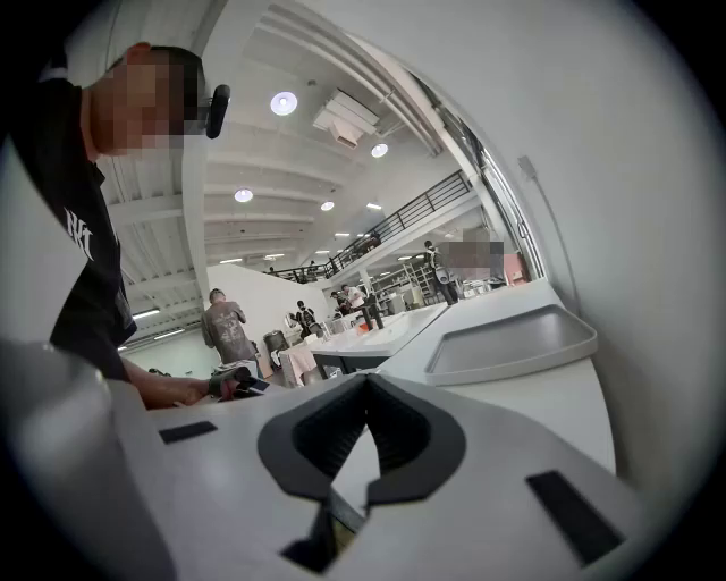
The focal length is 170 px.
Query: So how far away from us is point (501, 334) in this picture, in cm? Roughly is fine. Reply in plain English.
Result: Measured from the camera, point (501, 334) is 40 cm away.
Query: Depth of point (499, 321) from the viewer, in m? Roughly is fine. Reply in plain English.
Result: Point (499, 321) appears at a camera distance of 0.45 m.
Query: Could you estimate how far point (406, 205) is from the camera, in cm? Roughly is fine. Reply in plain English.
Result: Point (406, 205) appears at a camera distance of 584 cm.
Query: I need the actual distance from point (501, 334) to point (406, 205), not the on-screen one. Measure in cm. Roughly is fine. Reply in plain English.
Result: distance from point (501, 334) to point (406, 205) is roughly 646 cm
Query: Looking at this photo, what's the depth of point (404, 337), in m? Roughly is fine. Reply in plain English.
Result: Point (404, 337) sits 0.77 m from the camera.
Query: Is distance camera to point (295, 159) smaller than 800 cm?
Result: Yes
